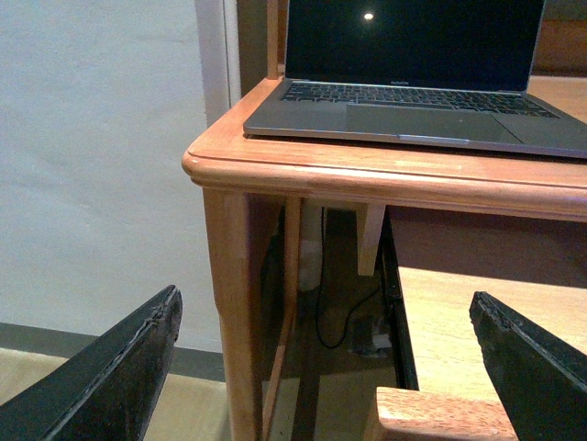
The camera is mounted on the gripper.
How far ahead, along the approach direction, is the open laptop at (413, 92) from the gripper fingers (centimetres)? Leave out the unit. 39.6
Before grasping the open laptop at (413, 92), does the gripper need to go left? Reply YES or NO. NO
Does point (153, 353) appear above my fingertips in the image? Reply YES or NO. NO
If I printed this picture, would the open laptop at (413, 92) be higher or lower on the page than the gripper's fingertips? higher
